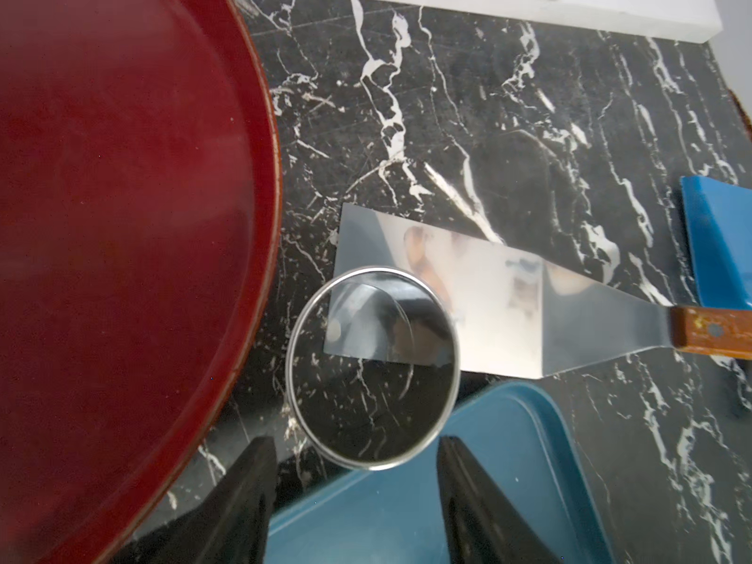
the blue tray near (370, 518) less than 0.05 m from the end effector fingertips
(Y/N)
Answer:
N.
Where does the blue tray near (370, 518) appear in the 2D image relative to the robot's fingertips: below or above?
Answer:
In the 2D image, the blue tray near (370, 518) is below the robot's fingertips.
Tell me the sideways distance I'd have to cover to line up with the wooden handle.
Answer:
Looks like 0.184 m to the right.
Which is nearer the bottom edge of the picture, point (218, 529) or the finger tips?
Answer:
Point (218, 529) is closer to the bottom edge than the finger tips.
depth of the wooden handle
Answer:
Maybe 0.168 m.
